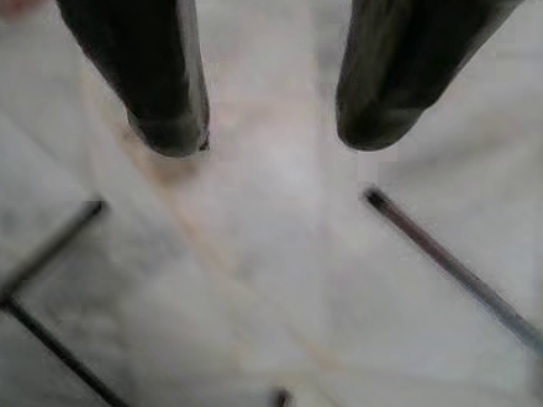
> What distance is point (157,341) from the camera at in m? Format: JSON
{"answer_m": 0.746}
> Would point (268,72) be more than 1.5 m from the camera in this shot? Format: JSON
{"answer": false}
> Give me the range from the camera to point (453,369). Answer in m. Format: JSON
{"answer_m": 0.798}
